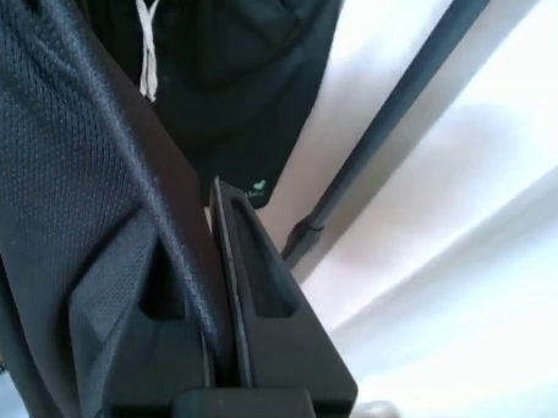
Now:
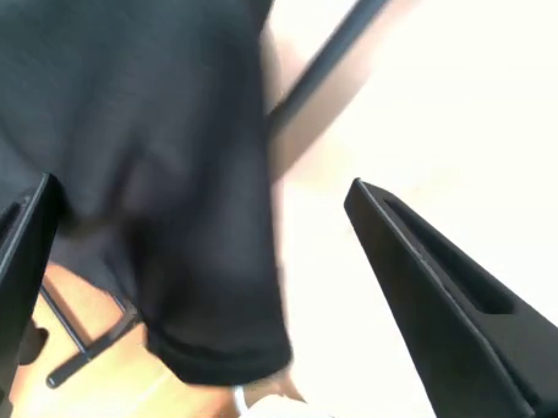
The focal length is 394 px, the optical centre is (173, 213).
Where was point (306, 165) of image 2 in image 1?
[388, 201]
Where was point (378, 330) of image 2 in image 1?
[499, 373]
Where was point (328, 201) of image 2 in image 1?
[418, 234]
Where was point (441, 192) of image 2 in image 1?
[552, 218]
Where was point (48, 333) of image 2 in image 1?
hidden
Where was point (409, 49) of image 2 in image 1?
[487, 78]
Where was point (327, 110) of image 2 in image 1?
[404, 145]
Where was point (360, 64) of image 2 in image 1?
[434, 97]
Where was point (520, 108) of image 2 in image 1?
out of view
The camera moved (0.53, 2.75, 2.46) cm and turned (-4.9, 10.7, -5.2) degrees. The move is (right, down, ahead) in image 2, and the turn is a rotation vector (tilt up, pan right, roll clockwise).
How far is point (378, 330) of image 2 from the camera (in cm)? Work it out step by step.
Match in image 1: (499, 373)
Lens distortion: too large to triangulate
Depth by eye ≈ 65.9 cm
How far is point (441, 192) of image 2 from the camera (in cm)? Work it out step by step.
Match in image 1: (552, 218)
Lens distortion: too large to triangulate
Depth by eye ≈ 49.6 cm
